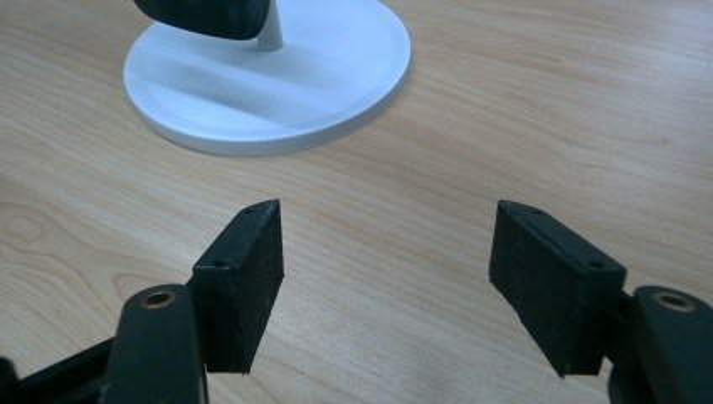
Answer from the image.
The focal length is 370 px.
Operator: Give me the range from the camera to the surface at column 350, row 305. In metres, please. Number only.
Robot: 0.164
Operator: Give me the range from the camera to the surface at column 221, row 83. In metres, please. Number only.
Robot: 0.247
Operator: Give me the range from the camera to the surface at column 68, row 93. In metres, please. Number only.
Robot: 0.258
